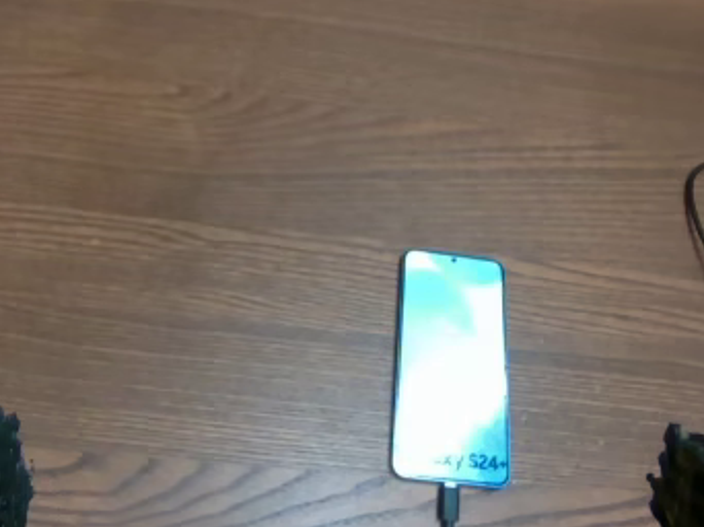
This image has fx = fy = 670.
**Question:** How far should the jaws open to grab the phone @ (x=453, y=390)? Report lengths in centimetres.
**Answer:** The phone @ (x=453, y=390): about 7.3 cm.

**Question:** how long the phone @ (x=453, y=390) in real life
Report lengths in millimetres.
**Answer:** It's 154 mm long.

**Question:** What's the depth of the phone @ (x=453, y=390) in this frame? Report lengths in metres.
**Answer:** 0.439 m from the camera.

